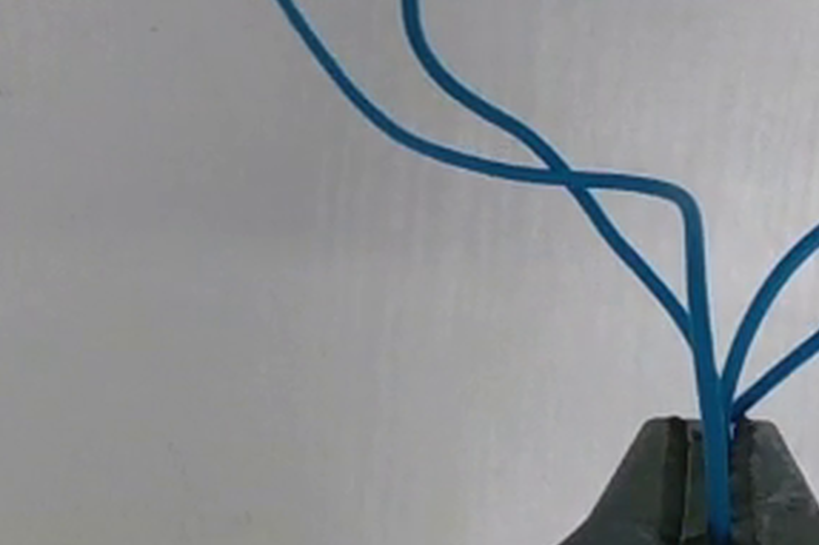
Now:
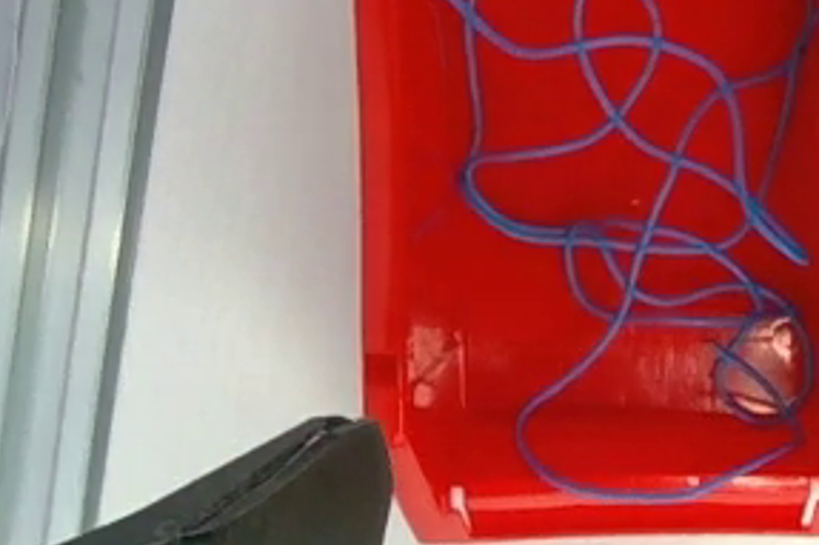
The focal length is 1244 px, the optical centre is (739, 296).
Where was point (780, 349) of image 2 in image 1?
out of view
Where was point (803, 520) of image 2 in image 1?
out of view
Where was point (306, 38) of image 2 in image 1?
out of view
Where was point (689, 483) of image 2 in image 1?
out of view
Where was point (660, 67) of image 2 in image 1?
out of view
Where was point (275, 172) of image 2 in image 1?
out of view
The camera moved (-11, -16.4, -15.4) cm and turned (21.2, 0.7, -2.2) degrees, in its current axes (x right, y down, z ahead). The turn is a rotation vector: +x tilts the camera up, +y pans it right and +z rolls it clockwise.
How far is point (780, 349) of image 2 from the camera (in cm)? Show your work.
In image 1: out of view, so can't triangulate
Depth by eye ≈ 35.1 cm
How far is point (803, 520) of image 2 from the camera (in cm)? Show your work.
In image 1: out of view, so can't triangulate
Depth by eye ≈ 32.6 cm
